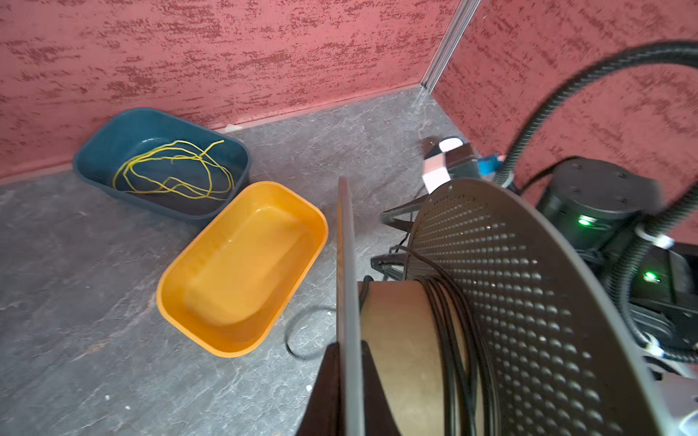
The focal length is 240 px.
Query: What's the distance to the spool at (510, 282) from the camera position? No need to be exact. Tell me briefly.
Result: Depth: 96 millimeters.
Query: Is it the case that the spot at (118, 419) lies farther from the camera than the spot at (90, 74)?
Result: No.
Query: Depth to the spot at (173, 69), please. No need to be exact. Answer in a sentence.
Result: Its depth is about 420 millimeters.
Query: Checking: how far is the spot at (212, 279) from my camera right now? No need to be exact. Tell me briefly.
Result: Estimated at 402 millimeters.
